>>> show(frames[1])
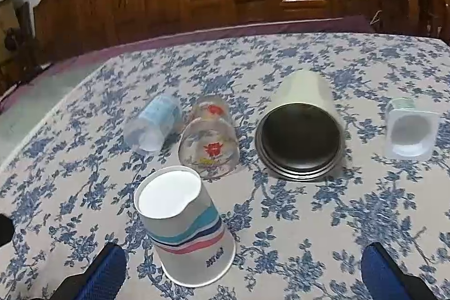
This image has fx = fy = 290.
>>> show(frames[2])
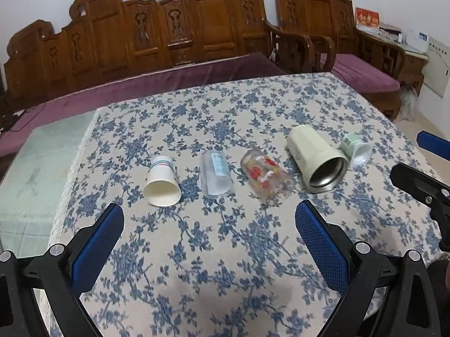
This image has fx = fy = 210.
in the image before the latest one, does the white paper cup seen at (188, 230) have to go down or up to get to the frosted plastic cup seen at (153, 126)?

up

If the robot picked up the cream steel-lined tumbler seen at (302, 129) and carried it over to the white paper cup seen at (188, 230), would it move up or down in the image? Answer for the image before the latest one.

down

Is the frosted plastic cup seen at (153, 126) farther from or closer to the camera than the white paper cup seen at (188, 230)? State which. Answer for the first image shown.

farther

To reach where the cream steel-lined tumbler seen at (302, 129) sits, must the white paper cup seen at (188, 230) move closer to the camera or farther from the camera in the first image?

farther

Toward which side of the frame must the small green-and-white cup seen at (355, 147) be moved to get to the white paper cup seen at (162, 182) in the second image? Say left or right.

left

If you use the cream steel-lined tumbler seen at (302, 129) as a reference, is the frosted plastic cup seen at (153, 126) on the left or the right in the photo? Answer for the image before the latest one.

left

